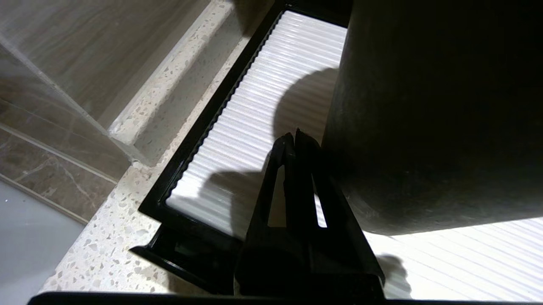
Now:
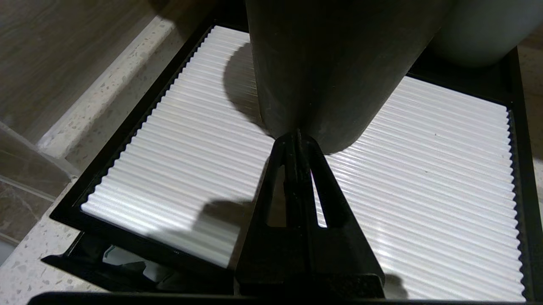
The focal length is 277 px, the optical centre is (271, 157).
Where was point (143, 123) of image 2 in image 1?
[219, 117]
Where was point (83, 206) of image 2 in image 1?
[167, 200]
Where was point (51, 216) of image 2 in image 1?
[139, 209]
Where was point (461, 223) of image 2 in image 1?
out of view
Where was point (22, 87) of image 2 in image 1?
[101, 73]
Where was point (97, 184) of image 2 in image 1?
[179, 178]
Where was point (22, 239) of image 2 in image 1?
[89, 217]
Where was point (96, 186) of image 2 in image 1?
[179, 181]
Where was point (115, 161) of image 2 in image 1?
[194, 155]
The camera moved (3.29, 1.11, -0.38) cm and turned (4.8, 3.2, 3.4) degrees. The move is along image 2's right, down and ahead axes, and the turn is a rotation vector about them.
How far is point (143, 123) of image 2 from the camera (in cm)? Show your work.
Match in image 1: (219, 117)
Lens distortion: small
Without the rotation = (219, 117) rotated by (-4.8, -3.2, -3.4) degrees = (202, 144)
Shift in x = 202 - 143 = 59 px
Pixels from centre = 202 - 271 = -69 px
Depth = (focal length * move right - pixels from centre * move ahead) / shift = (277 * 3.29 - (-69) * (-0.38)) / 59 = (911.33 - 26.22) / 59 = 885.11 / 59 = 15.0 cm
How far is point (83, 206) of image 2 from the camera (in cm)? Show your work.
Match in image 1: (167, 200)
Lens distortion: small
Without the rotation = (167, 200) rotated by (-4.8, -3.2, -3.4) degrees = (150, 232)
Shift in x = 150 - 83 = 67 px
Pixels from centre = 150 - 271 = -121 px
Depth = (focal length * move right - pixels from centre * move ahead) / shift = (277 * 3.29 - (-121) * (-0.38)) / 67 = (911.33 - 45.98) / 67 = 865.35 / 67 = 12.9 cm
